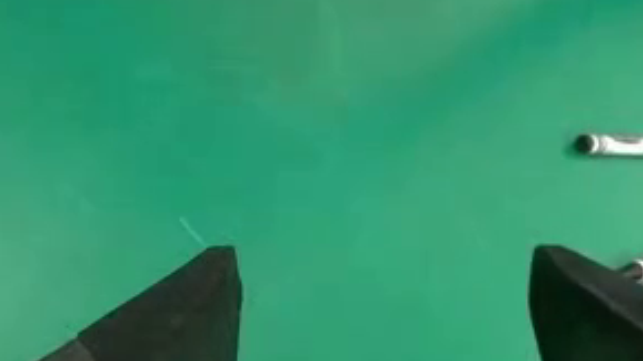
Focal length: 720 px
Point column 251, row 65: more than 50 centimetres from the lens or not?
no
What's the camera's distance to point column 595, row 273? Round it.
Depth: 9 centimetres.
Camera distance of point column 92, row 23? Round it.
20 centimetres from the camera.
Looking at this photo, what's the depth of point column 225, row 311? Round it.
Roughly 9 centimetres from the viewpoint.
How far away does point column 189, row 65 sit from the point where this was shot? Round it.
22 centimetres from the camera.
Work out how far point column 140, row 224 is from the camera's viewpoint. Round it.
Its depth is about 18 centimetres.
